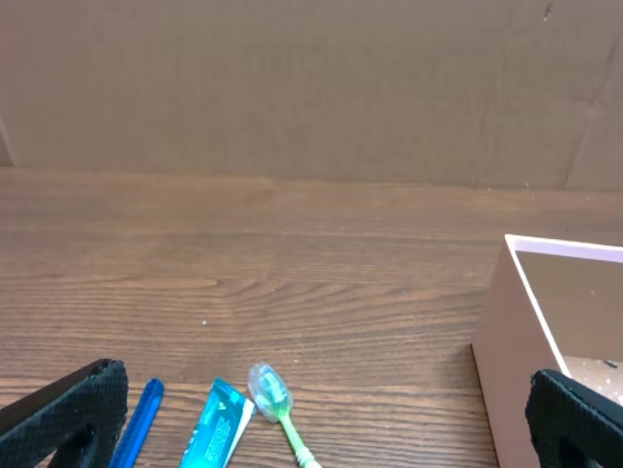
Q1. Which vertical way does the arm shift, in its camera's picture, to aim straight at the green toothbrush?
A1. Down

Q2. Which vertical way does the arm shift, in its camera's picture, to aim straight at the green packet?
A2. Down

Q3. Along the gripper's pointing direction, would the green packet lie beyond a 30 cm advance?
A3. No

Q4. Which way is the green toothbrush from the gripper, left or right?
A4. Left

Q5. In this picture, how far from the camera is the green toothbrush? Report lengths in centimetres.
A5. 26.8 cm

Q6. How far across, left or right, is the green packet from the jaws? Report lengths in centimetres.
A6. Left by 6.0 cm

